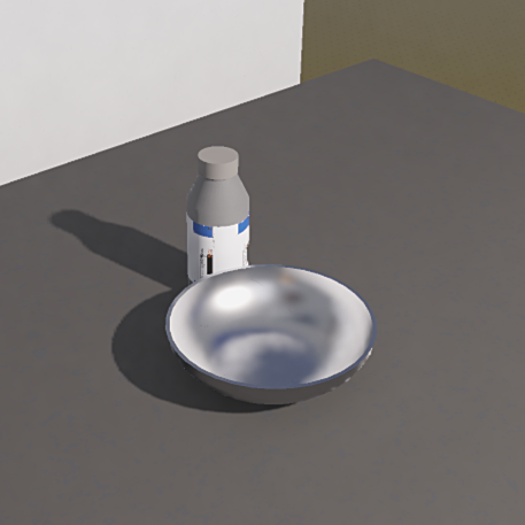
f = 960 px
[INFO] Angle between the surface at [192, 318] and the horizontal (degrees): 51
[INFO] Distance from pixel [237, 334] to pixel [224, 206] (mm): 97
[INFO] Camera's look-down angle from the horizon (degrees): 32
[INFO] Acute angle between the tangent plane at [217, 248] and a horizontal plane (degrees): 90
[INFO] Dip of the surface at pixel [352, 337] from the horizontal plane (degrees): 46
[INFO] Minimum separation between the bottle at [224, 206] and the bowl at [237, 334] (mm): 9
